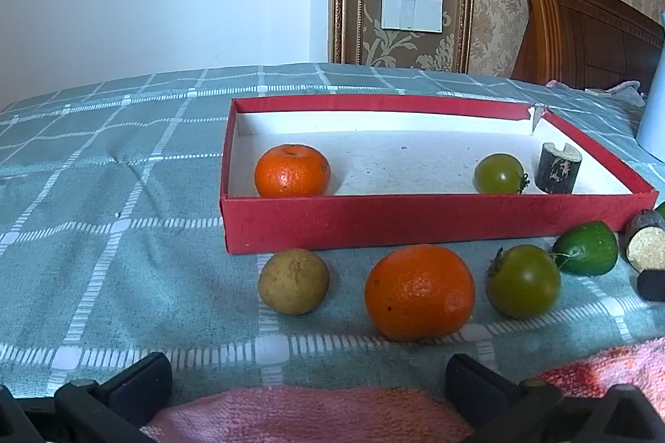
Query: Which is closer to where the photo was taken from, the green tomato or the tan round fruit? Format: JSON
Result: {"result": "tan round fruit"}
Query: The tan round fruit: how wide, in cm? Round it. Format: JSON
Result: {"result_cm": 3}
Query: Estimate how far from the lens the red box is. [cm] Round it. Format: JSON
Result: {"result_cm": 22}
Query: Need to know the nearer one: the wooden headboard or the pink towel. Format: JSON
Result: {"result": "pink towel"}
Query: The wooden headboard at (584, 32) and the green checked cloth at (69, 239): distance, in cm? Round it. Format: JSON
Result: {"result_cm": 147}
